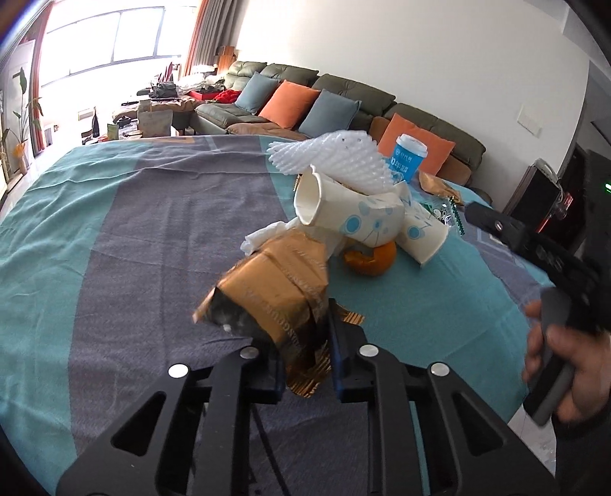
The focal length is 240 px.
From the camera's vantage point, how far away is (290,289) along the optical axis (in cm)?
8.9

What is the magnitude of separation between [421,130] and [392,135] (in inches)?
6.94

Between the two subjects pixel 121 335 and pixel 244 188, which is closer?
pixel 121 335

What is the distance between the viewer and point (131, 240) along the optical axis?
134mm

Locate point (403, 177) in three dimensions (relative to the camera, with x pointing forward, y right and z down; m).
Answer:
(0.365, 0.164, -0.119)

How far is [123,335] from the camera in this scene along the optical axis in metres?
0.089

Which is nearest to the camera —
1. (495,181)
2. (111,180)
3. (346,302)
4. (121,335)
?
(121,335)

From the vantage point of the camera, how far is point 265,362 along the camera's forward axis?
0.249 feet

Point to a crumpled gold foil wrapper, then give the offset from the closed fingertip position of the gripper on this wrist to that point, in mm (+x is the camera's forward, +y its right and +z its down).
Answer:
(274, 290), offset (-44, -12, -18)

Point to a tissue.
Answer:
(264, 236)

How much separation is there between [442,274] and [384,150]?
1.210 meters

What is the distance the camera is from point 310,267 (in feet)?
0.329

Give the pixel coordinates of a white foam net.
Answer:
(336, 156)

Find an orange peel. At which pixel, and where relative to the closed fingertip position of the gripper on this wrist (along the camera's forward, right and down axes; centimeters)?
(370,259), offset (3.0, 4.5, -2.6)

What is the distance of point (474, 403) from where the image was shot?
44 mm

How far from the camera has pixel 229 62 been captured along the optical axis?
246.1 cm

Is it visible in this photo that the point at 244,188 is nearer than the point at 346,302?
No

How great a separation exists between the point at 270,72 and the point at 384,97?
1.273 m

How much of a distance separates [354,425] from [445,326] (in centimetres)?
11.0

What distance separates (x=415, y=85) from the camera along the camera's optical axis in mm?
1283

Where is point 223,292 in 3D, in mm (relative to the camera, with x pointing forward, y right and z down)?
(80, -30, 16)
